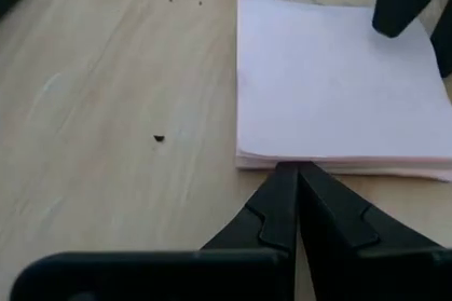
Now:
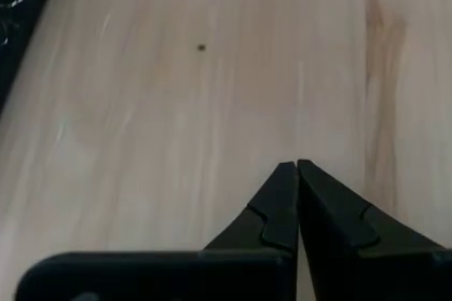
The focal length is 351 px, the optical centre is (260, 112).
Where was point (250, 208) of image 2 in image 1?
on the gripper
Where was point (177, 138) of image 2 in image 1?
hidden
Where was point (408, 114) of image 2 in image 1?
hidden
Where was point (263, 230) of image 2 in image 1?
on the gripper
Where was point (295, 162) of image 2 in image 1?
on the gripper
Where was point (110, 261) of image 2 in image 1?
on the gripper
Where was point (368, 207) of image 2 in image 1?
on the gripper
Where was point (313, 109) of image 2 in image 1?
hidden
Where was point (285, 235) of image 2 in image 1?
on the gripper
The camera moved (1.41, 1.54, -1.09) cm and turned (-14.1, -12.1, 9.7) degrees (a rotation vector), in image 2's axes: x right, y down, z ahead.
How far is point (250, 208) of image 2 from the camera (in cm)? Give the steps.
Same point in image 1: it moves with the camera, so can't triangulate
Estimated depth ≈ 7.3 cm
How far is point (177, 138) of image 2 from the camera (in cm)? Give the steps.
Same point in image 1: hidden, so can't triangulate
Estimated depth ≈ 11.5 cm
